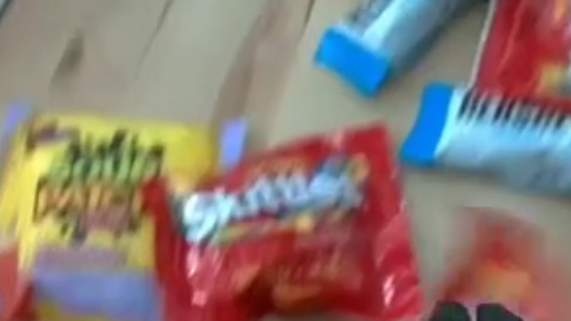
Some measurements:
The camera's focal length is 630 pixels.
Question: Am I right that pixel (122, 24) is closer to the camera than pixel (200, 225), or not?
Answer: No.

Question: Am I right that pixel (119, 82) is closer to the camera than pixel (90, 292), or not?
Answer: No.

Question: Am I right that pixel (353, 155) is closer to the camera than pixel (24, 2), or not?
Answer: Yes.

